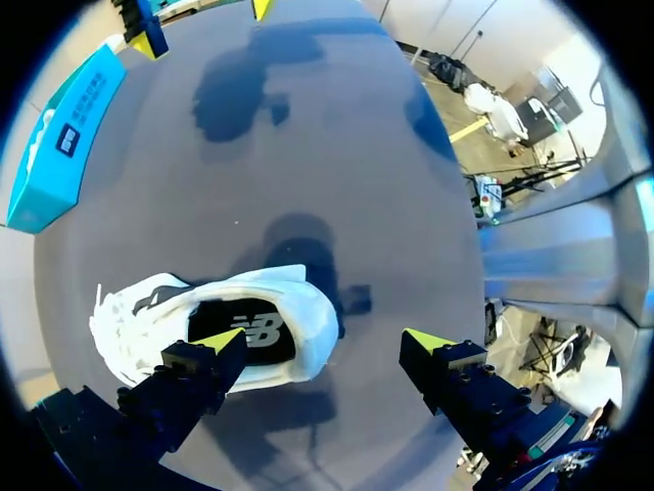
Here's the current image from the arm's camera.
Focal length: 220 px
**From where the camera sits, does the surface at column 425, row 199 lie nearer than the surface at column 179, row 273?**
Nope

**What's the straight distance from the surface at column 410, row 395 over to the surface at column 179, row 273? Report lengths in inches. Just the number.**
12.4

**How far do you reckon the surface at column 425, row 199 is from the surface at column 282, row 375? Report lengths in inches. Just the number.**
9.6

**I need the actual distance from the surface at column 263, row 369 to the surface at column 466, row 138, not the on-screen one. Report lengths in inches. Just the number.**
72.2

